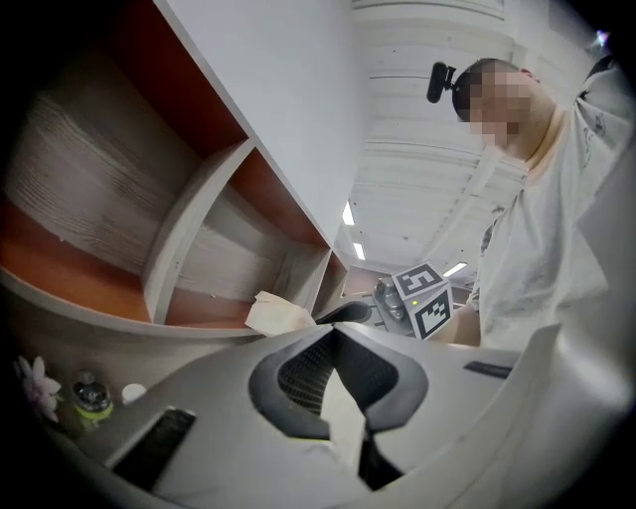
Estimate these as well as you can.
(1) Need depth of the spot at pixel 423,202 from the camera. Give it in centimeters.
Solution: 212.6 centimeters
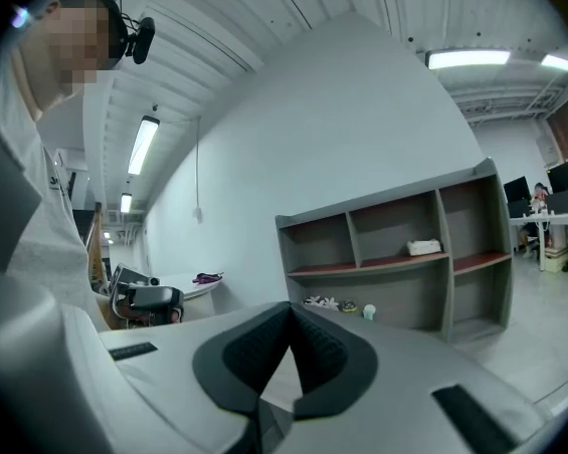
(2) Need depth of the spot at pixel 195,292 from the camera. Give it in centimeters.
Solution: 62.4 centimeters
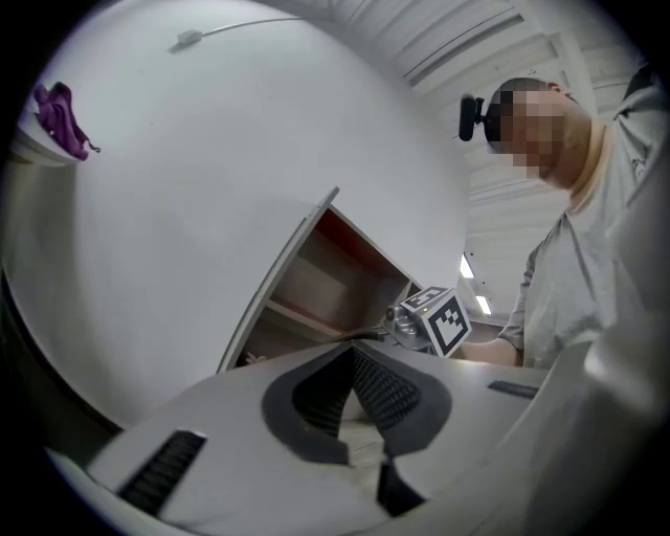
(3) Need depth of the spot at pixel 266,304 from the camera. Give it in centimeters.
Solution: 24.3 centimeters
